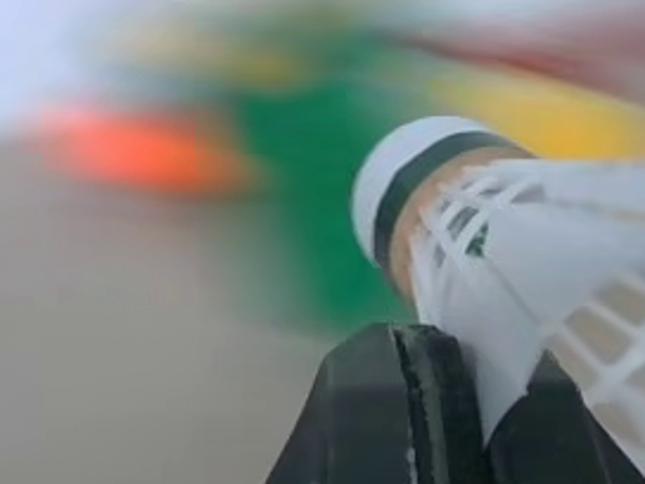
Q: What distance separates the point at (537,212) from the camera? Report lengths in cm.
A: 9
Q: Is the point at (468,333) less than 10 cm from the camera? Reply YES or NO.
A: YES
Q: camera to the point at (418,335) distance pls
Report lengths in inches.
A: 3
